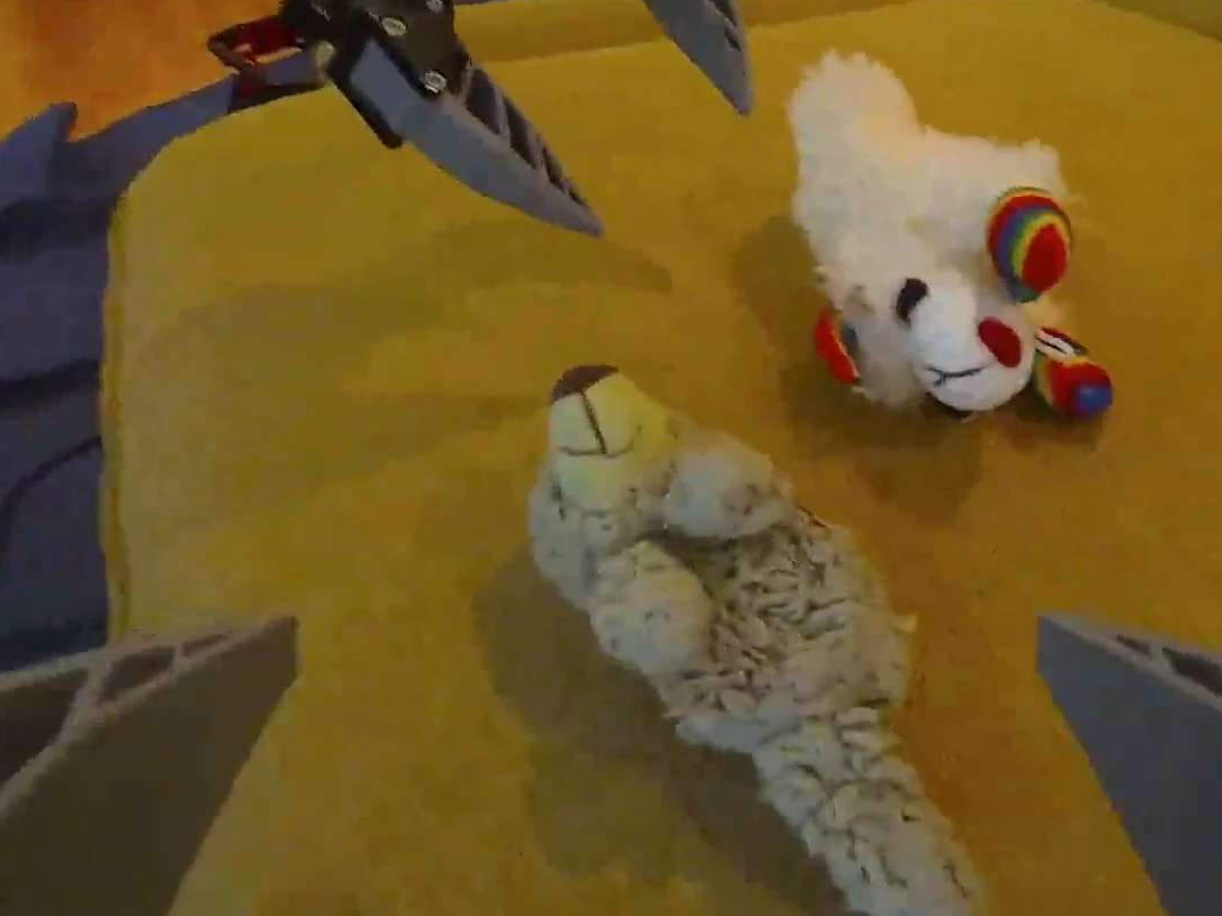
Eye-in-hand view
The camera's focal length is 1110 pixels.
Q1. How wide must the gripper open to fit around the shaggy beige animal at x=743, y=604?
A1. Approx. 5.5 centimetres.

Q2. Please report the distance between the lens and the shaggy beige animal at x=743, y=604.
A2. Approx. 23.9 centimetres.

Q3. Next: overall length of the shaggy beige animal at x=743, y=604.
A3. Approx. 12.0 centimetres.

